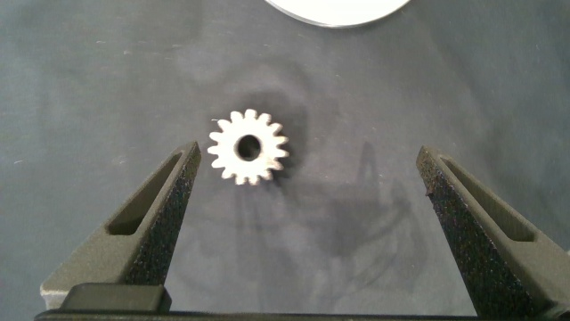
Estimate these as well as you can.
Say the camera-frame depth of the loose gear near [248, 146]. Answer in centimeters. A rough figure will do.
17
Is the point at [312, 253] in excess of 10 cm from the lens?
Yes
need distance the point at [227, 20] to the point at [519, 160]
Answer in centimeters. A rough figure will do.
23
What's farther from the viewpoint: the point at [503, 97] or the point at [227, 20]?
point at [503, 97]
